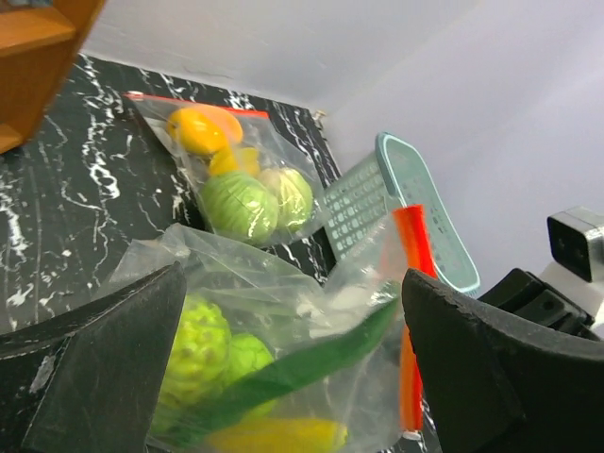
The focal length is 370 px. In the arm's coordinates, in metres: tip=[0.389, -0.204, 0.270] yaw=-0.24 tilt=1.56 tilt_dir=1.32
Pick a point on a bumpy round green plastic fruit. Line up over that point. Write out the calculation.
Bumpy round green plastic fruit: pixel (240, 208)
Going straight down, the gripper lands at: (61, 395)
Gap right in the picture ≈ 0.087 m
Gap up in the picture ≈ 0.201 m
Picture right, in the arm's axes = (cos(yaw), sin(yaw)) = (cos(-0.24), sin(-0.24)) = (0.971, -0.238)
Picture up, in the arm's axes = (-sin(yaw), cos(yaw)) = (0.238, 0.971)
Move = gap right × picture right + gap up × picture up = 0.087 × (0.971, -0.238) + 0.201 × (0.238, 0.971) = (0.132, 0.174) m
Target = tip + move = (0.389, -0.204) + (0.132, 0.174) = (0.521, -0.030) m
Length of the move = √(0.132² + 0.174²) = 0.218 m
Already lined up (within 0.02 m)? 0.218 ≥ 0.02, so no
